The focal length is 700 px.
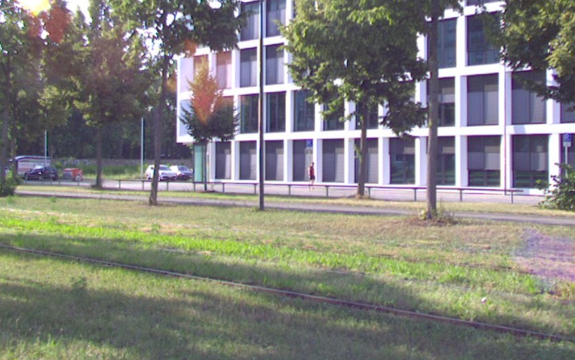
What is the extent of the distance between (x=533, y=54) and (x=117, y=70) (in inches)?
1052

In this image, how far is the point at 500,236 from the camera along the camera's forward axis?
41.7ft

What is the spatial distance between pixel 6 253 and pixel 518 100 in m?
32.5

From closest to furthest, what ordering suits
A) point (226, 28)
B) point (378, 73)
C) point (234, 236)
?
point (234, 236)
point (226, 28)
point (378, 73)

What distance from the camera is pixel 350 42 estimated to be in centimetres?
1684

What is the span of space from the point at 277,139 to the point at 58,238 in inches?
1463

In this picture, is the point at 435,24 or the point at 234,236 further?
the point at 435,24

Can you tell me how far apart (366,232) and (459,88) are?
27885 millimetres

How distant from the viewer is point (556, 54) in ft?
69.3

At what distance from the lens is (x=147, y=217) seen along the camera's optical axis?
61.2ft

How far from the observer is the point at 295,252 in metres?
10.6

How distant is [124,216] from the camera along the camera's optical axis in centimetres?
1923

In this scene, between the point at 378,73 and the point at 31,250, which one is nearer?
the point at 31,250

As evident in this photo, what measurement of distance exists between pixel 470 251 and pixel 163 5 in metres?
12.9

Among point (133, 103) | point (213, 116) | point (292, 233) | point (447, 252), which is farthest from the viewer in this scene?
point (133, 103)

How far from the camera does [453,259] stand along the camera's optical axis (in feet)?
32.8

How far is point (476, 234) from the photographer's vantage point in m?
13.3

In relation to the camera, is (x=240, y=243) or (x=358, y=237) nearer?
(x=240, y=243)

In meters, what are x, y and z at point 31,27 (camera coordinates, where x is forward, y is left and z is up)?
(26.03, 9.69, 5.61)

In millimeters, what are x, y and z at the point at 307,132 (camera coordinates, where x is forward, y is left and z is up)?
(48574, -1347, 3242)

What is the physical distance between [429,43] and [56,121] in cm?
3963

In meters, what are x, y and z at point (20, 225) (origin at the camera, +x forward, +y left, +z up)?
(15.92, 6.07, -1.00)

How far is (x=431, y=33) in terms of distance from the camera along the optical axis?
593 inches
